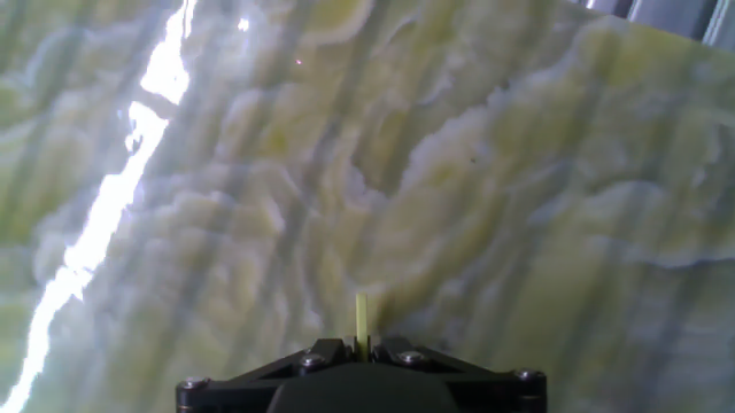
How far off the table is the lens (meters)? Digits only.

0.271

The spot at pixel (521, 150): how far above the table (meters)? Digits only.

0.000

